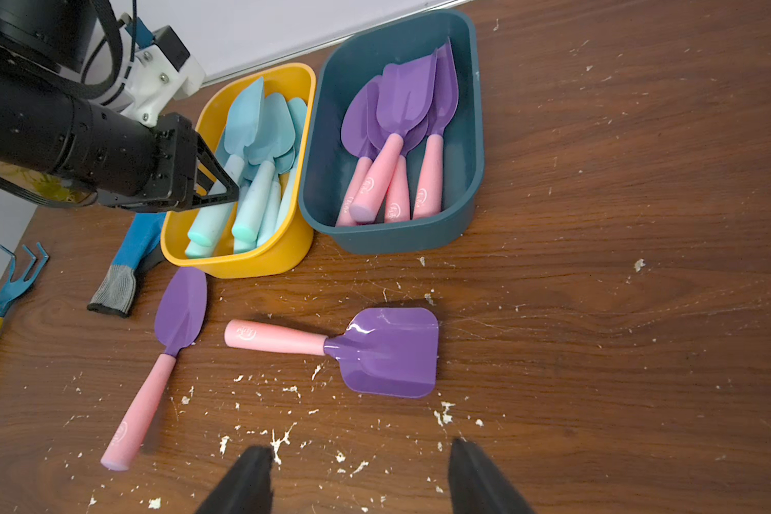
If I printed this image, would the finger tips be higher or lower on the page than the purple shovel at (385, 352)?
lower
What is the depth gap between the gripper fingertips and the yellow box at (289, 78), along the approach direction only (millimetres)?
418 millimetres
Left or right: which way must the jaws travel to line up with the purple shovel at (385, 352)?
right
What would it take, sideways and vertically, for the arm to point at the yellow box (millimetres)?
left: 77 millimetres, up: 93 millimetres
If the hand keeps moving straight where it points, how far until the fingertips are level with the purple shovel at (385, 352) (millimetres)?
175 millimetres
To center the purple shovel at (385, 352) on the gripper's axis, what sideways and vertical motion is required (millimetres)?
right: 30 millimetres, down: 106 millimetres
